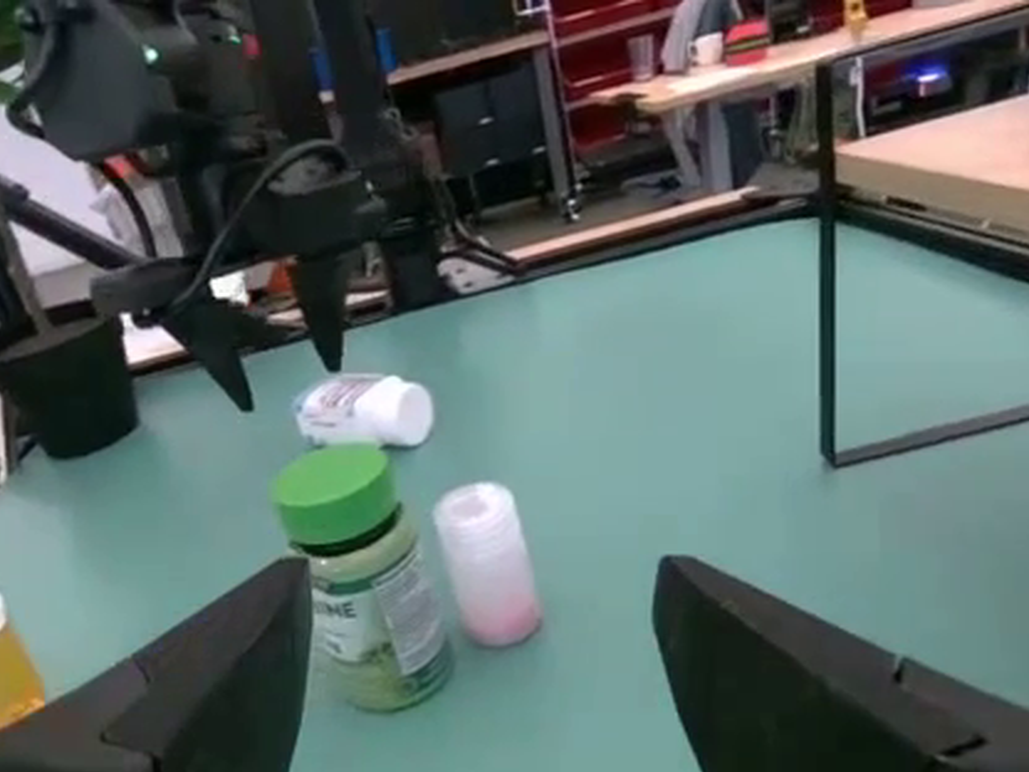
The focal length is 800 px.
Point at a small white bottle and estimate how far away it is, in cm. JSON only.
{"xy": [481, 557], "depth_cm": 30.8}
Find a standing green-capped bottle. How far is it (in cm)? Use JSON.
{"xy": [350, 582], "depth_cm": 28.5}
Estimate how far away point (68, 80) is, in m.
0.359
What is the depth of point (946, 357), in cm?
43.9
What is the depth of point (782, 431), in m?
0.416
